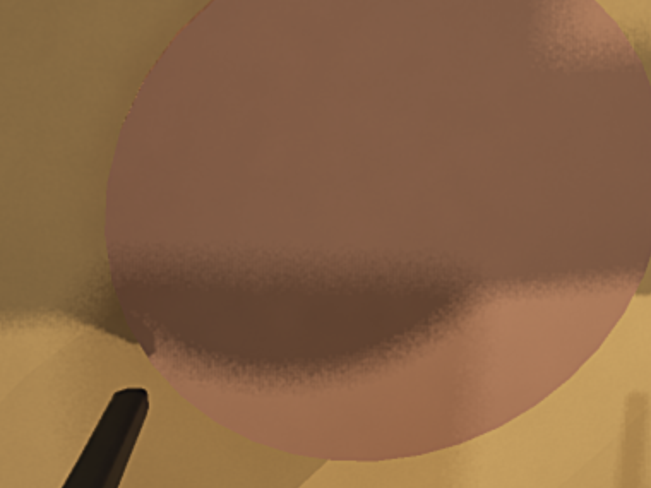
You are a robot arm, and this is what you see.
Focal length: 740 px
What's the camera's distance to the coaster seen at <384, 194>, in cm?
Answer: 12.4
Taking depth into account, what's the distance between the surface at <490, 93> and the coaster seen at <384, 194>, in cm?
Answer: 2.4
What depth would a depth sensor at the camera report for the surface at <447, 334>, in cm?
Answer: 13.8
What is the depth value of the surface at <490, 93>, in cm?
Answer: 11.9
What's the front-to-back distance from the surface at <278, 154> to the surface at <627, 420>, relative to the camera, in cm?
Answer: 4.1
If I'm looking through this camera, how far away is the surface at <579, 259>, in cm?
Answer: 13.5
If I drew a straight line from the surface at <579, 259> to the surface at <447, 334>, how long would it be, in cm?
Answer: 2.8
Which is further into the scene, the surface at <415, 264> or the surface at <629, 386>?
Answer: surface at <629, 386>
